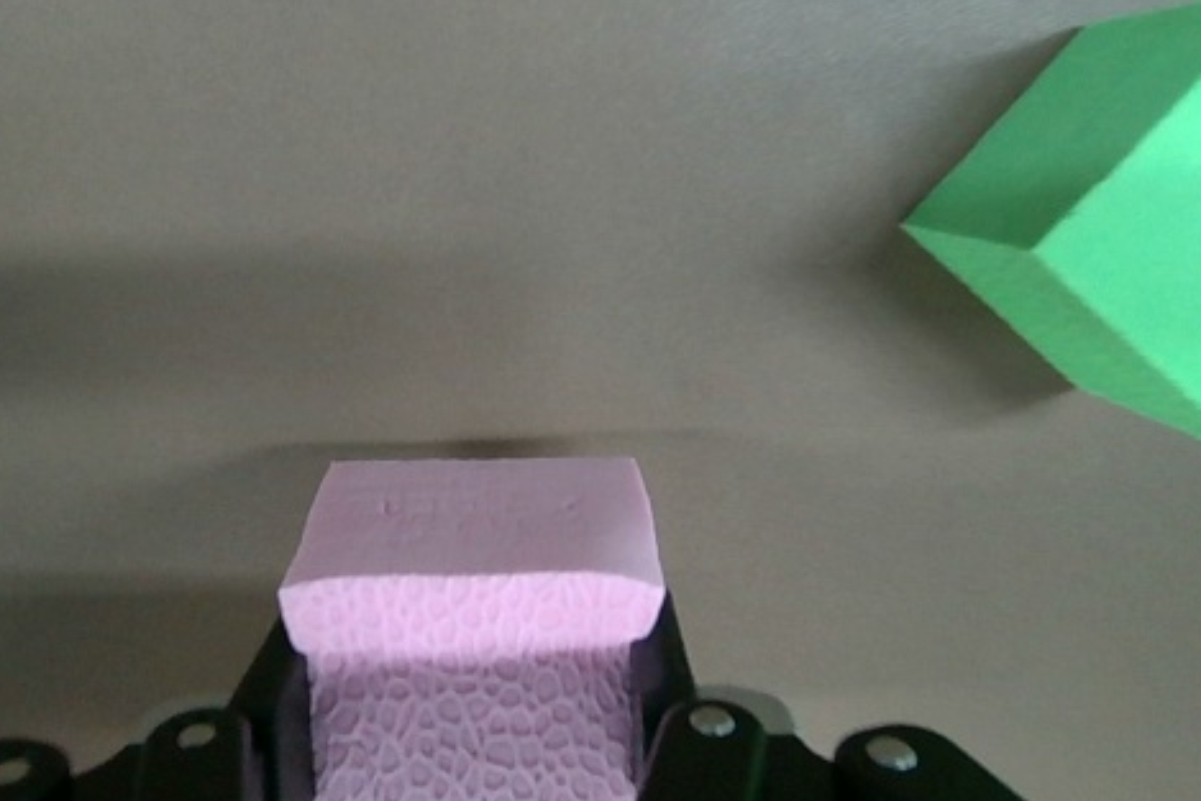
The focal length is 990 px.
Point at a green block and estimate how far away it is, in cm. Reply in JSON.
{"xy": [1156, 216], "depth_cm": 17.0}
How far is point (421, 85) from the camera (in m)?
0.22
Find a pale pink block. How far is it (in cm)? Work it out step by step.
Pixel: (426, 556)
Edges: (292, 563), (655, 556)
Span in the image = √((655 − 292)² + (563 − 556)²) = 363 px
Physical span ≈ 5.1 cm
Depth = focal length × physical span / span in the image = 990 × 5.1 / 363 = 13.9 cm
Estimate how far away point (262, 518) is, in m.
0.23
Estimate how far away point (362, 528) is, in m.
0.14
